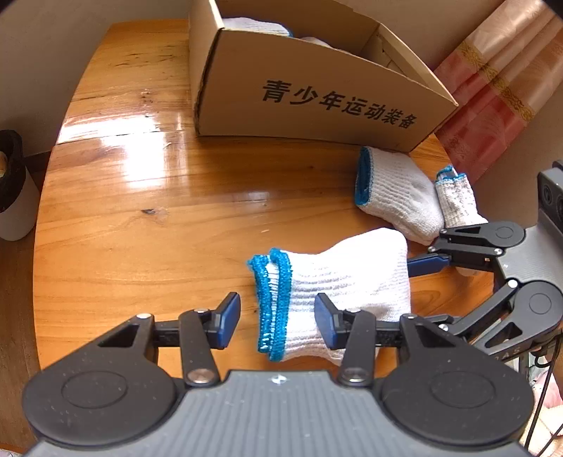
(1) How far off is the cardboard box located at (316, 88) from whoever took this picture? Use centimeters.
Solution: 19.6cm
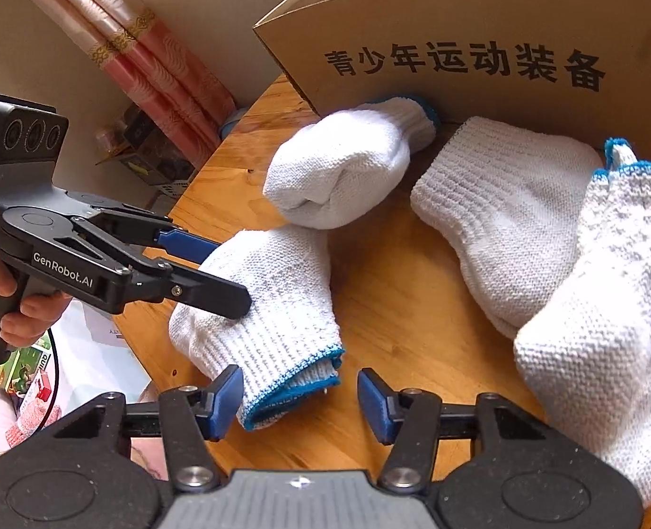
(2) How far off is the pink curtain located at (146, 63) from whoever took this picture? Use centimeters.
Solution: 83.8cm
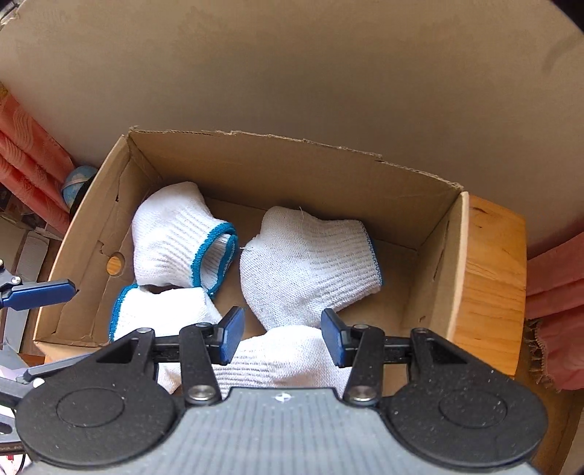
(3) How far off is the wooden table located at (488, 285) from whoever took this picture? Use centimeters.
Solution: 21.5cm
